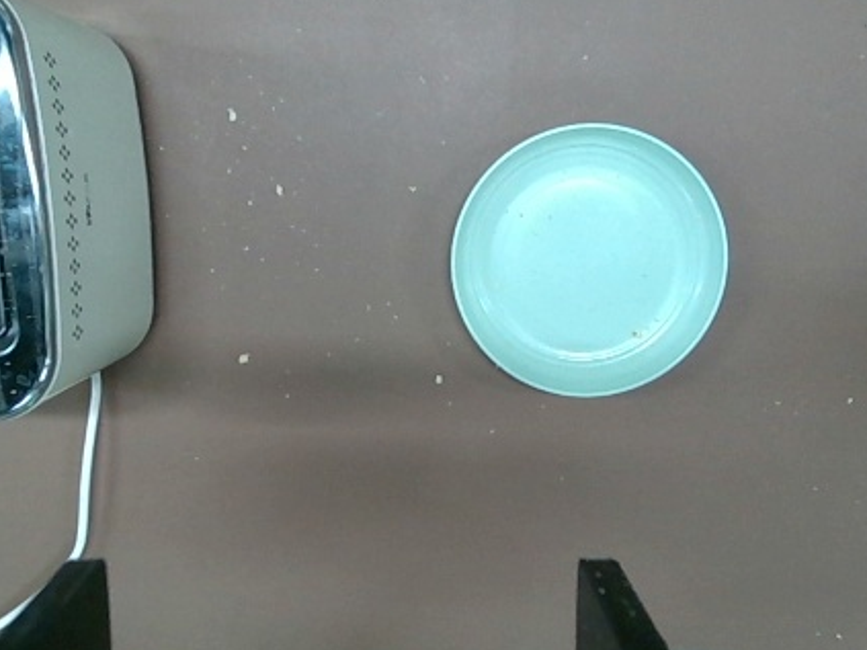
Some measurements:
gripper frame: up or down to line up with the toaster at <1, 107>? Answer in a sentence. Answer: It's up in the gripper's frame.
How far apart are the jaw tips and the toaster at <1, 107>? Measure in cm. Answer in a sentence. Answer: The gap is 35.6 centimetres.
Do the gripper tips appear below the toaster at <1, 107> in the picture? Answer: Yes.
